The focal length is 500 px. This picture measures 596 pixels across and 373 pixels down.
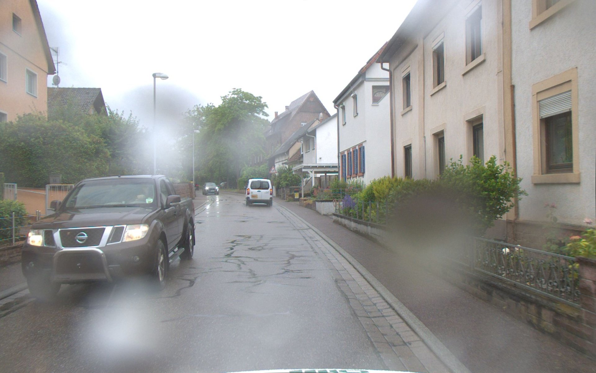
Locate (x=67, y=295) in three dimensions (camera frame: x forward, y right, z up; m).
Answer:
(6.45, -3.03, -1.37)

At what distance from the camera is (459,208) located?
8471 mm

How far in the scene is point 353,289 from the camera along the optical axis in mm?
7615

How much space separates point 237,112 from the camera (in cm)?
7687

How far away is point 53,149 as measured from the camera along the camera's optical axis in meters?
17.1

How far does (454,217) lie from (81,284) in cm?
576

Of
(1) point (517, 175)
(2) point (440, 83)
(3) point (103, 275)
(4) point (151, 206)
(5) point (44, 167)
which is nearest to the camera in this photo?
(3) point (103, 275)

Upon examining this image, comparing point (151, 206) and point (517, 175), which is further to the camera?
point (517, 175)

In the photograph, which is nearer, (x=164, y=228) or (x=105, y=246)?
(x=105, y=246)

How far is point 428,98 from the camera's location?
15774mm

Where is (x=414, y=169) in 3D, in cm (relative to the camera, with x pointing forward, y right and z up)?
(1747, 390, 47)

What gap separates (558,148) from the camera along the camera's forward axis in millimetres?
8898

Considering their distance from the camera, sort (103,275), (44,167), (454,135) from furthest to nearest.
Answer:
(44,167), (454,135), (103,275)

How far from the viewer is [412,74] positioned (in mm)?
17738

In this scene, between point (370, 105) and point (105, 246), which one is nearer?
point (105, 246)

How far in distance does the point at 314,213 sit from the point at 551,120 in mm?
17416

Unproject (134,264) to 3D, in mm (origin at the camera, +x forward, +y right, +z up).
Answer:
(6797, -2287, -1046)

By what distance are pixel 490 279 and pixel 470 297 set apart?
42 centimetres

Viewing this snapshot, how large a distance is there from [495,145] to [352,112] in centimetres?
1978

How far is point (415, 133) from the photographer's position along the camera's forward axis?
57.0ft

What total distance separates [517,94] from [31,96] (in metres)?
27.1

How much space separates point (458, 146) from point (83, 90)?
117ft

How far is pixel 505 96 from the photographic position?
10.3 m
